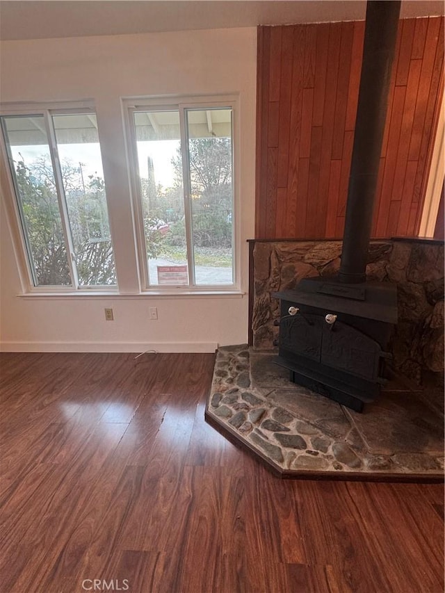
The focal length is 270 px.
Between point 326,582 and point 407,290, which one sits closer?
point 326,582

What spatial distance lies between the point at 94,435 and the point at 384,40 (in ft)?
8.79

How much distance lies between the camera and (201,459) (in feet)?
4.61

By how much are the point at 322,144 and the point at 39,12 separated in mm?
2064

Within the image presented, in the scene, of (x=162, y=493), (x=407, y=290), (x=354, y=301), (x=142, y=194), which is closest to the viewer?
(x=162, y=493)

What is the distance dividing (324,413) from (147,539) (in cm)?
110

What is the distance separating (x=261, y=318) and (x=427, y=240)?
1.29m

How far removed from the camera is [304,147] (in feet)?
6.59

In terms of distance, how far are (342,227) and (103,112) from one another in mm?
2100

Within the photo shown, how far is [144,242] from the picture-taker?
2.40 meters

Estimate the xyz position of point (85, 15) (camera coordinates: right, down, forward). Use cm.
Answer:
(-90, -185, 174)

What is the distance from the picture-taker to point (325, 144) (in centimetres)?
199

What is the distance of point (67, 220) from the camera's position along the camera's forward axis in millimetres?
2404

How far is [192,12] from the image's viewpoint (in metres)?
1.73

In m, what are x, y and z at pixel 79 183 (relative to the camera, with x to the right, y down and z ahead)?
(-1.26, -1.00, 2.33)

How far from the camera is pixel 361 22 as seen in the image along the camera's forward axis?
179 centimetres

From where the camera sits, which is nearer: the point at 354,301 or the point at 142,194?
the point at 354,301

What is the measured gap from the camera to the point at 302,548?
3.38ft

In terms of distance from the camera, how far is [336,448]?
1393 millimetres

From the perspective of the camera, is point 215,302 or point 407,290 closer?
point 407,290

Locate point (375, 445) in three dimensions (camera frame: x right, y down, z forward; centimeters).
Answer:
(81, 79, 140)

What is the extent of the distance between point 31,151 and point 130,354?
1983 millimetres

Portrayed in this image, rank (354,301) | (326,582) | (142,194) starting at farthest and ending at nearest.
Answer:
(142,194) → (354,301) → (326,582)
